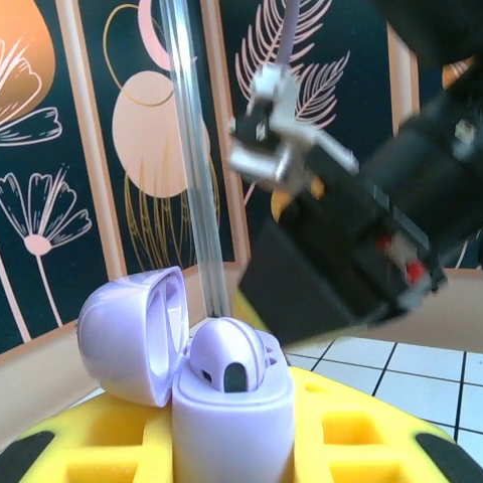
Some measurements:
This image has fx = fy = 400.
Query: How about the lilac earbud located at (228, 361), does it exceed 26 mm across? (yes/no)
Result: No.
